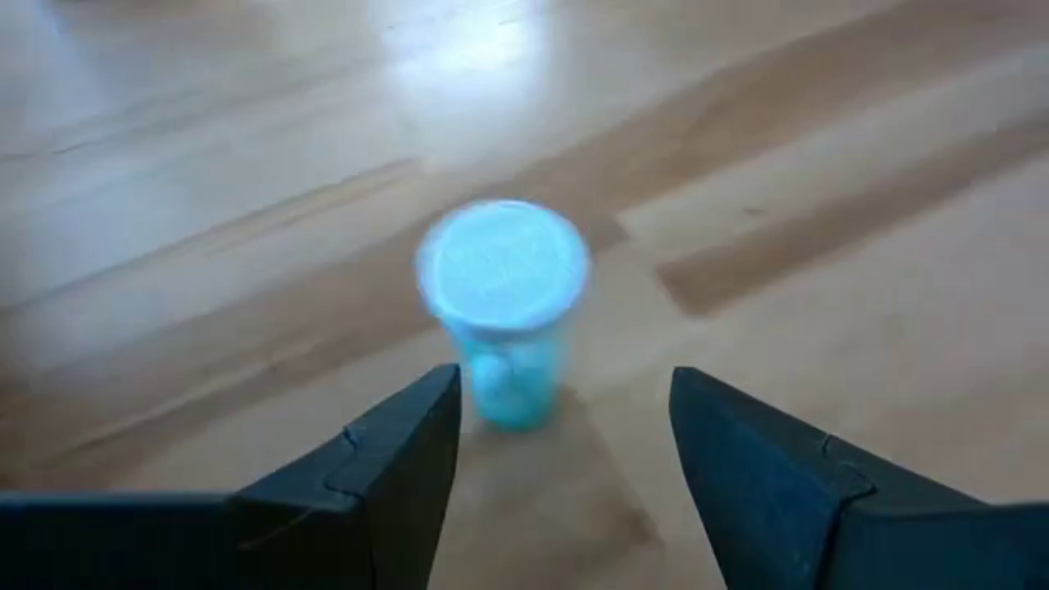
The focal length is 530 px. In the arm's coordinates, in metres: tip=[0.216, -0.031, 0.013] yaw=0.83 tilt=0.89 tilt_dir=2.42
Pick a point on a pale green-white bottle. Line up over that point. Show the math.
Pale green-white bottle: at (502, 312)
Spot straight below the gripper: (569, 440)
Error right in the image ≈ -0.015 m
Error up in the image ≈ 0.006 m
Image right, in the arm's axes = (cos(yaw), sin(yaw)) = (cos(0.83), sin(0.83)) = (0.675, 0.738)
Image up, in the arm's axes = (-sin(yaw), cos(yaw)) = (-0.738, 0.675)
Move = error right × image right + error up × image up = -0.015 × (0.675, 0.738) + 0.006 × (-0.738, 0.675) = (-0.015, -0.007) m
Goal = tip + move = (0.216, -0.031) + (-0.015, -0.007) = (0.201, -0.038) m
Length of the move = √((-0.015)² + (-0.007)²) = 0.017 m
Lined up already (within 0.02 m)? 0.017 < 0.02, so yes
